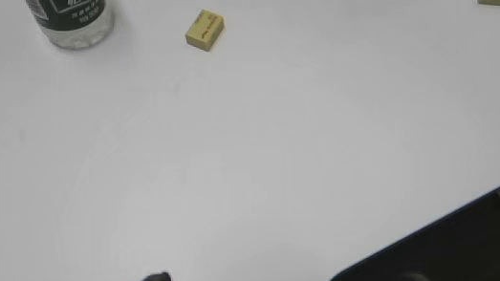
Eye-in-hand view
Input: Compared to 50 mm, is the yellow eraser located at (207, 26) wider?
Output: No
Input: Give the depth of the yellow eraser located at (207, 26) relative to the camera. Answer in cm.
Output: The depth is 40.5 cm.
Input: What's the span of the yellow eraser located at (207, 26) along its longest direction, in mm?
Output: Approximately 34 mm.
